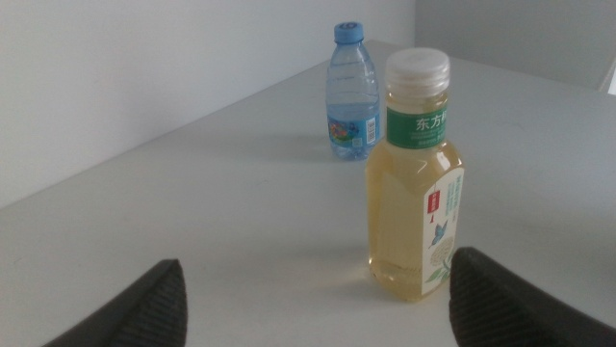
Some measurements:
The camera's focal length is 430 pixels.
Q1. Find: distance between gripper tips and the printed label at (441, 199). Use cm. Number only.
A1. 20.2

